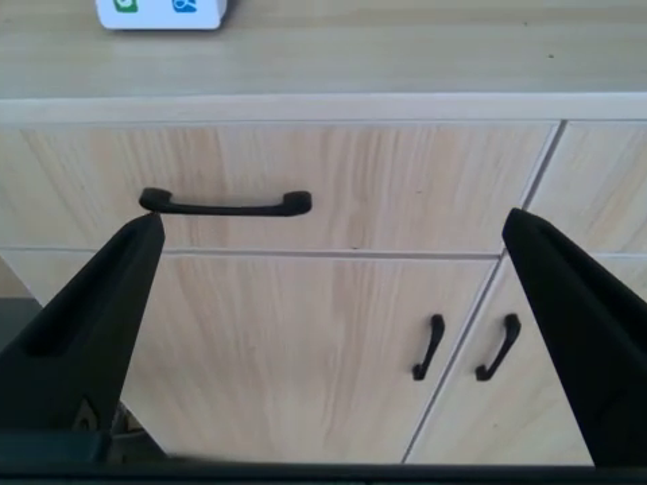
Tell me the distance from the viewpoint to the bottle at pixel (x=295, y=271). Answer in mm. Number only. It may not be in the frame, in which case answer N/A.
N/A
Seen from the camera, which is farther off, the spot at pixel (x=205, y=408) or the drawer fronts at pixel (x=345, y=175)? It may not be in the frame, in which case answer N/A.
spot at pixel (x=205, y=408)
